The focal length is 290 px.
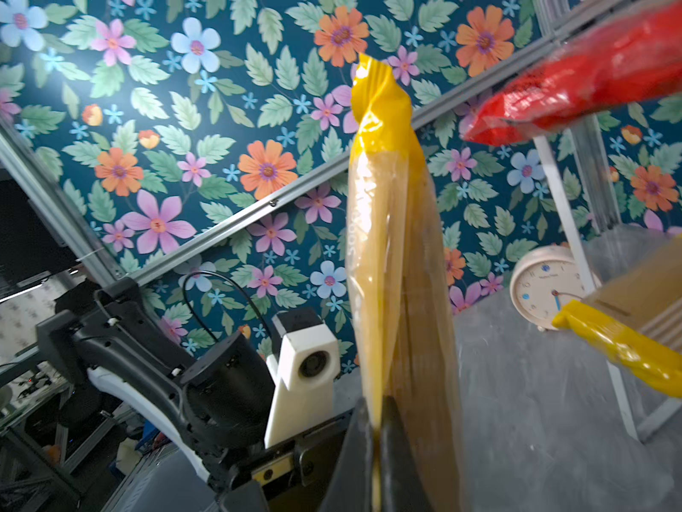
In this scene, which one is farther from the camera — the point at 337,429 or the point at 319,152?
the point at 319,152

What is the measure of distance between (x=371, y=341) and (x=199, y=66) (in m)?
0.673

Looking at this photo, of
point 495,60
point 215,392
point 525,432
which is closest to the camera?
point 215,392

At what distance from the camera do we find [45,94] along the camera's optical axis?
0.598 meters

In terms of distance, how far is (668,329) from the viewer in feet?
0.546

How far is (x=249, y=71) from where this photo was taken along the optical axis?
57.2 cm

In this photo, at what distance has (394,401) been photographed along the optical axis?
81 mm

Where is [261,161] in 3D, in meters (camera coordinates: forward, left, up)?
(0.616, 0.159, 0.186)

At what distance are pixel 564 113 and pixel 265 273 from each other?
0.630 m

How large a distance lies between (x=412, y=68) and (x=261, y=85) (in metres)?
0.303

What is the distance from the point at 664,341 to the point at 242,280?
0.679 meters

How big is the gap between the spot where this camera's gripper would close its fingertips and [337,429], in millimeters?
131

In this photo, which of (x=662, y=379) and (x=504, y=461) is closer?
(x=662, y=379)

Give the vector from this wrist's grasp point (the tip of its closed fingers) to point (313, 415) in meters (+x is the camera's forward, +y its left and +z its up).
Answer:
(0.113, 0.028, -0.057)

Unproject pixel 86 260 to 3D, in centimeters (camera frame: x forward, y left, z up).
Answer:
(64.7, 51.0, -0.8)

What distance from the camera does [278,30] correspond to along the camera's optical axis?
551 millimetres

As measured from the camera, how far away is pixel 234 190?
24.92 inches

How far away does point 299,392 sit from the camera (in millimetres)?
188

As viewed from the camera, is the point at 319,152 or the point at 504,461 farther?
the point at 319,152

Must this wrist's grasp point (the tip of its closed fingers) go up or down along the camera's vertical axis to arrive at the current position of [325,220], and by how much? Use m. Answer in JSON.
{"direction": "up", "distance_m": 0.123}

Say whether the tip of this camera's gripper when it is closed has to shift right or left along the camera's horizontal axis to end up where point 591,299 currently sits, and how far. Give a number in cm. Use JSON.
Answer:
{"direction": "right", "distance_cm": 19.6}

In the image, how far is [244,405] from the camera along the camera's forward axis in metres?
0.257

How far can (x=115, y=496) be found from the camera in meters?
0.764

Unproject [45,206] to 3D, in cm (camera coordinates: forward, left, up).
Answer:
(62.6, 56.7, 9.1)

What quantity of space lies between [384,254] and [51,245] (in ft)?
2.998

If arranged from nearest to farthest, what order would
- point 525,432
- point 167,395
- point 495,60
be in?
point 167,395 < point 525,432 < point 495,60
